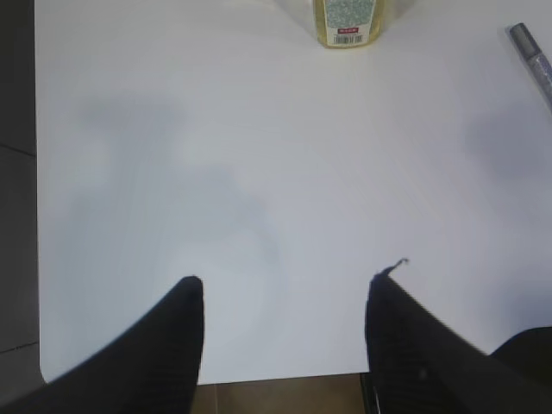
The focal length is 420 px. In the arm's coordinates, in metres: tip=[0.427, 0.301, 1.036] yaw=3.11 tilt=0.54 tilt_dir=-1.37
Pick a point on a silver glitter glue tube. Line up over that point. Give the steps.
Silver glitter glue tube: pixel (531, 53)
Going straight down, the gripper lands at: (320, 274)
Gap right in the image ≈ 0.188 m
Gap up in the image ≈ 0.195 m
Image right, in the arm's axes = (cos(yaw), sin(yaw)) = (cos(3.11), sin(3.11)) = (-1.000, 0.032)
Image up, in the arm's axes = (-sin(yaw), cos(yaw)) = (-0.032, -1.000)
Move = gap right × image right + gap up × image up = 0.188 × (-1.000, 0.032) + 0.195 × (-0.032, -1.000) = (-0.194, -0.189) m
New position = tip + move = (0.427, 0.301) + (-0.194, -0.189) = (0.233, 0.112) m
Length of the move = √((-0.194)² + (-0.189)²) = 0.271 m
Lined up before the move (within 0.02 m)? 0.271 ≥ 0.02, so no
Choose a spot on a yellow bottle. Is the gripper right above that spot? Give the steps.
Yellow bottle: pixel (348, 23)
Going straight down, the gripper lands at: (320, 274)
Gap right in the image ≈ 0.027 m
Gap up in the image ≈ 0.213 m
Image right, in the arm's axes = (cos(yaw), sin(yaw)) = (cos(3.11), sin(3.11)) = (-1.000, 0.032)
Image up, in the arm's axes = (-sin(yaw), cos(yaw)) = (-0.032, -1.000)
Move = gap right × image right + gap up × image up = 0.027 × (-1.000, 0.032) + 0.213 × (-0.032, -1.000) = (-0.034, -0.212) m
New position = tip + move = (0.427, 0.301) + (-0.034, -0.212) = (0.393, 0.089) m
Length of the move = √((-0.034)² + (-0.212)²) = 0.215 m
Lined up (within 0.02 m)? 0.215 ≥ 0.02, so no
